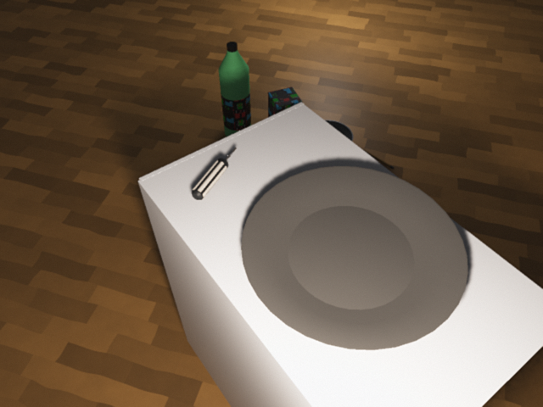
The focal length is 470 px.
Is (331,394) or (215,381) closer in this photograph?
(331,394)

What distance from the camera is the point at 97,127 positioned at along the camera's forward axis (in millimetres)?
1543

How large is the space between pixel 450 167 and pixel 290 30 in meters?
0.938

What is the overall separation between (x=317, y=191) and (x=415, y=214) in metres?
0.130

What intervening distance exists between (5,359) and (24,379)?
7.0 cm

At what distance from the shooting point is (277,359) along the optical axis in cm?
49.2

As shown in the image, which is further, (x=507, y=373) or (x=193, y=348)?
(x=193, y=348)

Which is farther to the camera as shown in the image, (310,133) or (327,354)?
(310,133)

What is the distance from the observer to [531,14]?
6.691 feet

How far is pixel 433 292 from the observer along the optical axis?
52.9 centimetres

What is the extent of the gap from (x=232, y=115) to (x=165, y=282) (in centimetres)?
55.6

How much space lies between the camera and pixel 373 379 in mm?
478

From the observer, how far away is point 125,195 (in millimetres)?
1344

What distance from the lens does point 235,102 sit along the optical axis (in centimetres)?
138.8

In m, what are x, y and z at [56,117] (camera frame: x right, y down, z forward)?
(-0.724, -0.290, 1.578)

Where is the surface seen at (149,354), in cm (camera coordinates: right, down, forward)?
(-26.8, 33.2, 103.4)

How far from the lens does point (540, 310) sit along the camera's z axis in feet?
1.734

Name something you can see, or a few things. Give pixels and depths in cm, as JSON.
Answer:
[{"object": "bottle", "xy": [234, 91], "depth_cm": 135.9}, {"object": "plate", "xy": [354, 258], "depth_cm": 57.1}, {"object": "screwdriver", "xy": [210, 177], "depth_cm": 64.1}]
